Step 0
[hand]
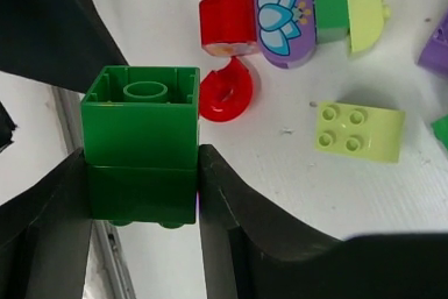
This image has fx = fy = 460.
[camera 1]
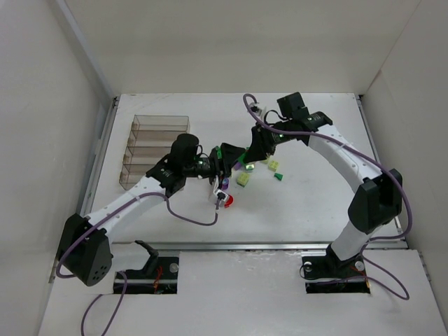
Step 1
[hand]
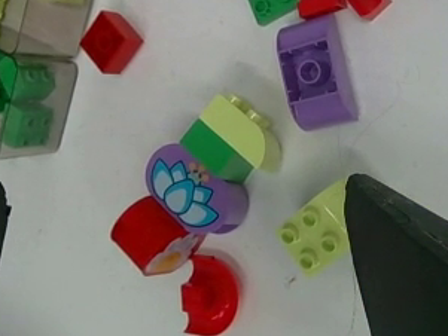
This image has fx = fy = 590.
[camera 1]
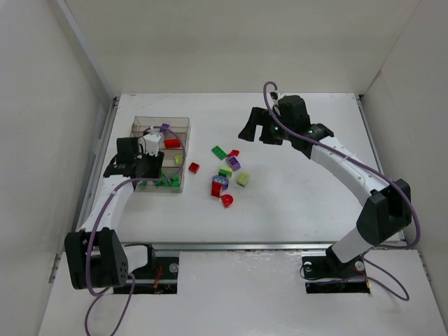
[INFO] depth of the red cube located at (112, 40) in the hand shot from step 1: 404 mm
